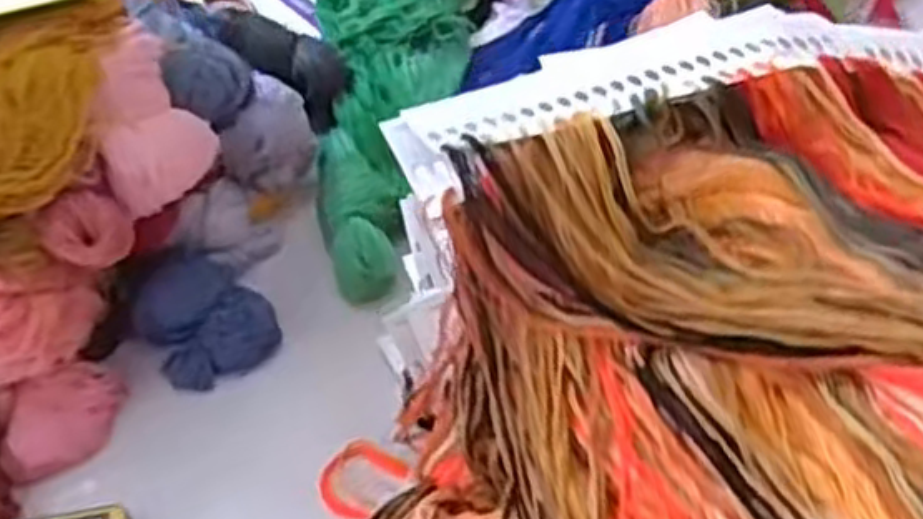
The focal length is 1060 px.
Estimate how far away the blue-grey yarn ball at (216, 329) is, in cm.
86.0
